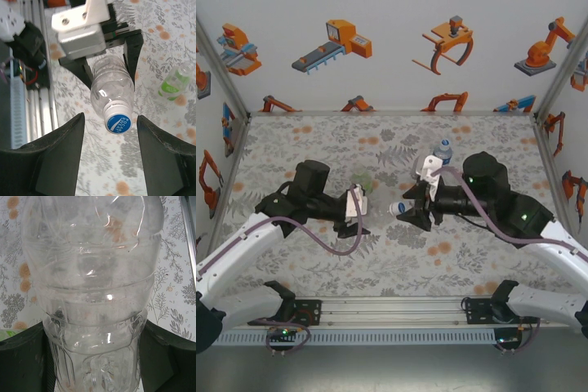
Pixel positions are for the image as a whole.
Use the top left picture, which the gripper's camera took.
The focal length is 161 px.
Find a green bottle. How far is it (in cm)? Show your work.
Location: (173, 83)
Endpoints: (168, 74), (187, 86)
Size in the image = √((187 − 168)² + (86 − 74)²) = 22 px
Actual size ≈ 5.6 cm
Depth = focal length × actual size / size in the image = 161 × 5.6 / 22 = 41.0 cm
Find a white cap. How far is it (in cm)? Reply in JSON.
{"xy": [118, 121], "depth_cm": 16.4}
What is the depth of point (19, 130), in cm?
45.2
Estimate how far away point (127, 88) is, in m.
0.202
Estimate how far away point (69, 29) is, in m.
0.145
